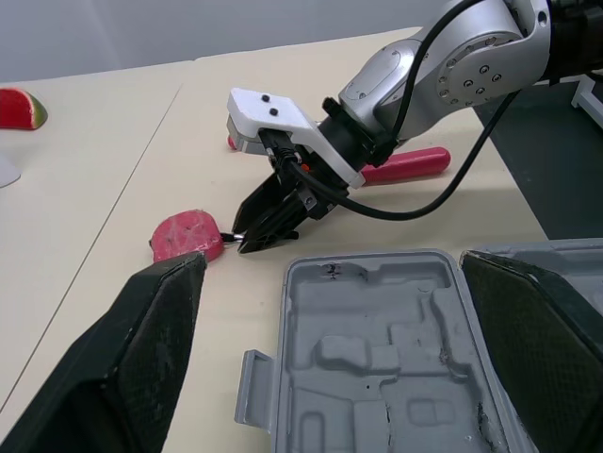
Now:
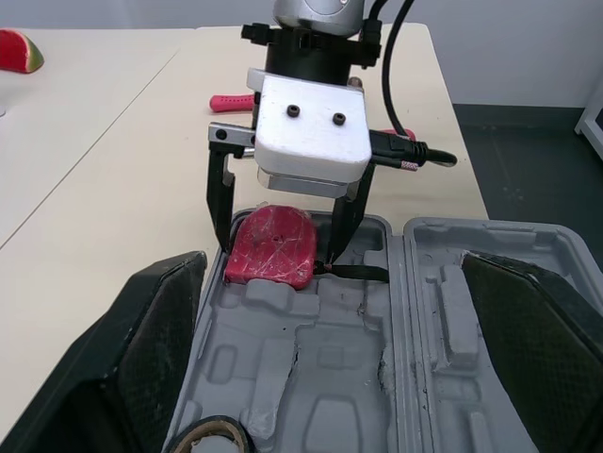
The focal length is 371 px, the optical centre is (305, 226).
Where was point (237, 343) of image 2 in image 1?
[323, 410]
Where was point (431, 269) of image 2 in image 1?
hidden
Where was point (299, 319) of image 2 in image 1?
[380, 374]
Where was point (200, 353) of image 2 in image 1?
[288, 427]
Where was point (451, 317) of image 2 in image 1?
hidden
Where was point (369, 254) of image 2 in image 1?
[438, 292]
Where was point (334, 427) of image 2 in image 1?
out of view
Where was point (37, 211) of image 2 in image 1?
[75, 282]
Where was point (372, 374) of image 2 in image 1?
[473, 427]
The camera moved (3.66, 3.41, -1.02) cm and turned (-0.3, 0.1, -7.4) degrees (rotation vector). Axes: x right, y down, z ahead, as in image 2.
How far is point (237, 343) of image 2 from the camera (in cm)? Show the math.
Same point in image 1: (323, 410)
Lens distortion: small
With the camera's turn undone = (323, 410) rotated by (0.3, -0.1, 7.4) degrees = (299, 408)
Shift in y = 408 - 343 = 65 px
Pixels from centre = 408 - 226 = 182 px
Depth = (focal length * move down - pixels from centre * move ahead) / shift = (371 * 3.41 - 182 * (-1.02)) / 65 = (1265.11 - (-185.64)) / 65 = 1450.75 / 65 = 22.3 cm
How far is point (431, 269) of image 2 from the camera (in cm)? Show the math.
Same point in image 1: hidden, so can't triangulate
Estimated depth ~ 24.2 cm
